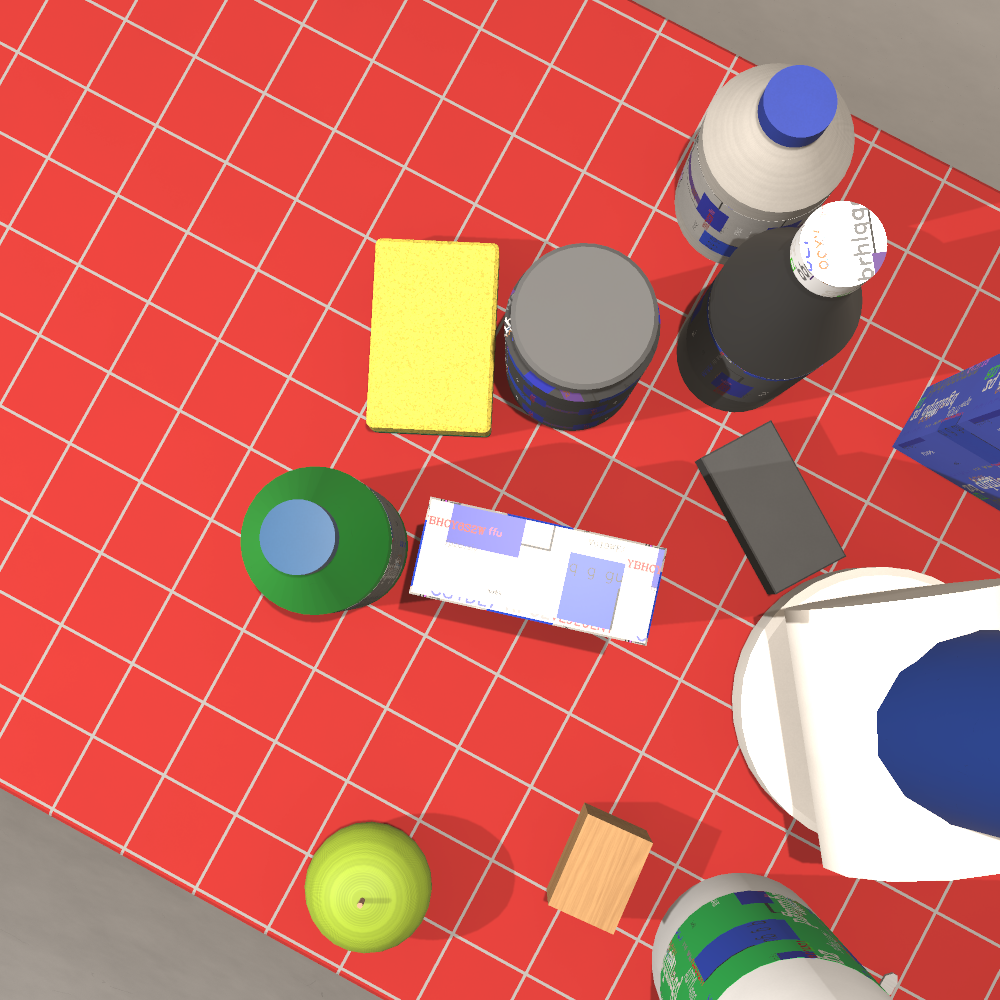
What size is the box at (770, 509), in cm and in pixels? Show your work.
Physical span ≈ 7.5 cm
Edges: (733, 441), (807, 576)
Span in the image = √((807 - 733)² + (576 - 441)²) = 154 px
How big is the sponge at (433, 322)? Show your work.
Physical span ≈ 9.6 cm
Edges: (428, 434), (437, 241)
Span in the image = √((437 - 428)² + (434 - 241)²) = 193 px
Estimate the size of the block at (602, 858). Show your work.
Physical span ≈ 5.0 cm
Edges: (577, 917), (620, 819)
Span in the image = √((620 - 577)² + (917 - 819)²) = 107 px
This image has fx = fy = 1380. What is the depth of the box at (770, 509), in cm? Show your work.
Distance = focal length × physical span / span in the image = 1380 × 7.5 / 154 = 67.2 cm
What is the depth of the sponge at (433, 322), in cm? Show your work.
Distance = focal length × physical span / span in the image = 1380 × 9.6 / 193 = 68.6 cm
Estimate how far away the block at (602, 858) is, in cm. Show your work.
Distance = focal length × physical span / span in the image = 1380 × 5.0 / 107 = 64.5 cm
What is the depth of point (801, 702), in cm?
59.5
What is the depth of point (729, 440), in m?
0.701
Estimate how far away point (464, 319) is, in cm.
67.8
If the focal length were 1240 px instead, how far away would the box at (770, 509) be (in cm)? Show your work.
Distance = focal length × physical span / span in the image = 1240 × 7.5 / 154 = 60.4 cm
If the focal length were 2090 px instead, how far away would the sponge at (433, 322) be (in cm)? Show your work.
Distance = focal length × physical span / span in the image = 2090 × 9.6 / 193 = 104.0 cm
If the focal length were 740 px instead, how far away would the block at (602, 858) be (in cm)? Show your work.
Distance = focal length × physical span / span in the image = 740 × 5.0 / 107 = 34.6 cm
